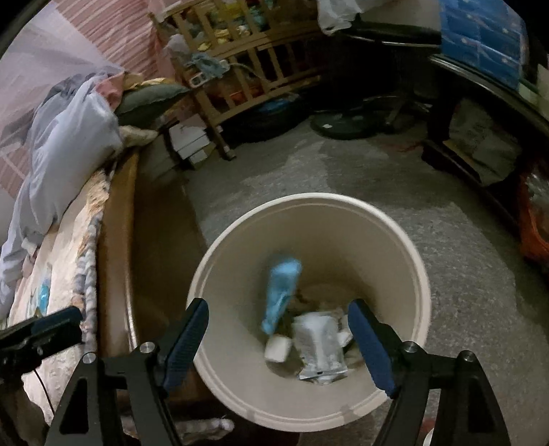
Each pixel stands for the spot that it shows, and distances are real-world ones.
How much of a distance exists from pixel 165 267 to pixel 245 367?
179 millimetres

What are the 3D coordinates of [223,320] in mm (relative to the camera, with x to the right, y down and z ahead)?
(-71, 133, 281)

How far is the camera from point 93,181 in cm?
34.2

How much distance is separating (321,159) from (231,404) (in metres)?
0.87

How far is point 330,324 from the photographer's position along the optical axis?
328 millimetres

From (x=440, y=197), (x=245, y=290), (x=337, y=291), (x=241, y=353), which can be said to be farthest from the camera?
(x=440, y=197)

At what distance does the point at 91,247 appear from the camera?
213mm

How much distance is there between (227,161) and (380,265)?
0.95 meters

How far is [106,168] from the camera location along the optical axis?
0.38m

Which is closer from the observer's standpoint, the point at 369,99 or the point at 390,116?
the point at 390,116

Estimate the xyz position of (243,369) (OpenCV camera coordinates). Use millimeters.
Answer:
(-41, 190, 241)

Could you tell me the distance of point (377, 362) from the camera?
0.07 metres

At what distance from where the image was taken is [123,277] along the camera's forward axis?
0.19m

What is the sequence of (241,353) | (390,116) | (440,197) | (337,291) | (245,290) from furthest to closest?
1. (390,116)
2. (440,197)
3. (337,291)
4. (245,290)
5. (241,353)

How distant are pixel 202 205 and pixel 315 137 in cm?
59.6

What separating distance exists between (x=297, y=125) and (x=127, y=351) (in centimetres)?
116.3

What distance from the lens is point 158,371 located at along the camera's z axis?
5.8cm

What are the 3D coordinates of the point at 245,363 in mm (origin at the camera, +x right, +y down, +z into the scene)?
(-41, 192, 260)

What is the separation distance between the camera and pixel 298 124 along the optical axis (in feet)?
3.58

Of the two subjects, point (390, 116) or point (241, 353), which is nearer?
point (241, 353)

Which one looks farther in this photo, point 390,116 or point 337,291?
point 390,116

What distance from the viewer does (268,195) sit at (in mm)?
843

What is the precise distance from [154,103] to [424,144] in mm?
883
